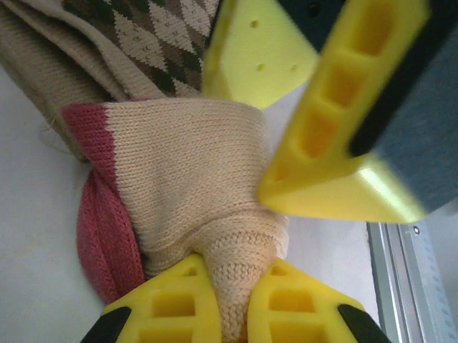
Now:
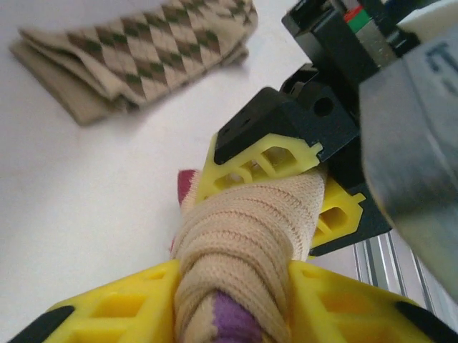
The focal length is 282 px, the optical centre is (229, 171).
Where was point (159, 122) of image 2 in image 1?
hidden
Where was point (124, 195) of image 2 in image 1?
hidden
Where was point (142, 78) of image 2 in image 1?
[174, 79]
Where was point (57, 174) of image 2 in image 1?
[48, 267]
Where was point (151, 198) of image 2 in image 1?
hidden
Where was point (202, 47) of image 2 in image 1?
hidden
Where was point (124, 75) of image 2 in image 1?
[150, 72]
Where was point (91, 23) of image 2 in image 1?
out of view
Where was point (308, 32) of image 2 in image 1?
moved
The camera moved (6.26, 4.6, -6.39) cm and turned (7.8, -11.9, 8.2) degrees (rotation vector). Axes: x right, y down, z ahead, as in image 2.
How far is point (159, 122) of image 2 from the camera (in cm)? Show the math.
In image 1: hidden, so can't triangulate
Depth: about 20.6 cm
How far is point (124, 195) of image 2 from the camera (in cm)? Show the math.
In image 1: hidden, so can't triangulate
Depth: about 16.4 cm
